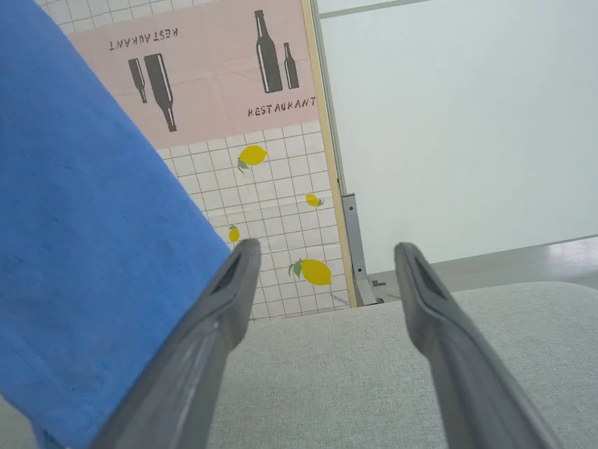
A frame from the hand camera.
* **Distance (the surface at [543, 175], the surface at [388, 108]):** 55.3 centimetres
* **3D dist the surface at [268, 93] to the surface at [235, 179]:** 23.2 centimetres
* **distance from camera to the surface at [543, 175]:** 103.8 centimetres
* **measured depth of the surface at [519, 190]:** 105.5 centimetres
